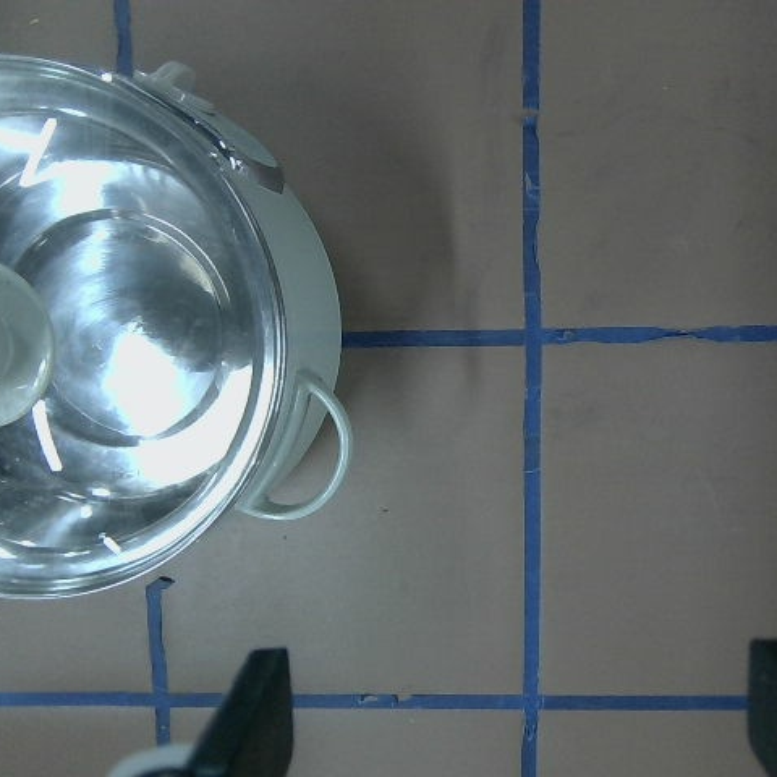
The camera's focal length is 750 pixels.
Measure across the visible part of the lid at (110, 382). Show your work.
Physical size ≈ 22.9 cm
Opposite edges: (110, 76), (110, 583)
Apparent size = 583 − 76 = 507 px
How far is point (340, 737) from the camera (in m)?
0.495
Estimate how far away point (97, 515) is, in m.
0.379
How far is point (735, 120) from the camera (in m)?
0.439
